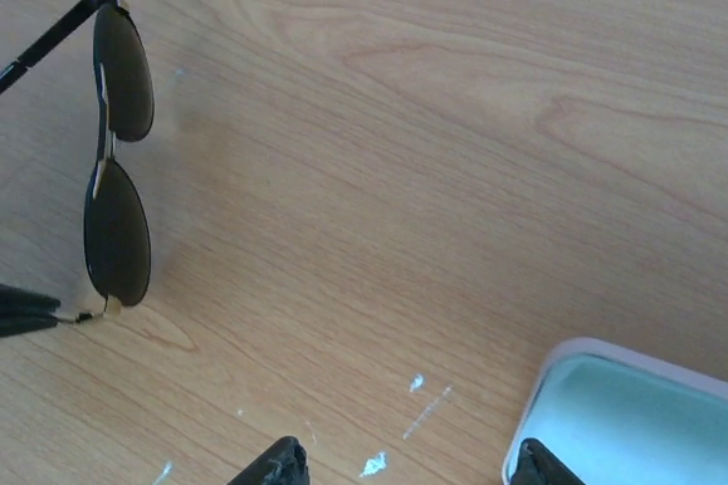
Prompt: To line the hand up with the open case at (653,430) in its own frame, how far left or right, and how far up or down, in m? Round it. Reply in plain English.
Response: The gripper should go 0.08 m to the right and 0.05 m down.

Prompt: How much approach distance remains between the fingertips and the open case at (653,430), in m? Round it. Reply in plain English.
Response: Estimated 0.06 m.

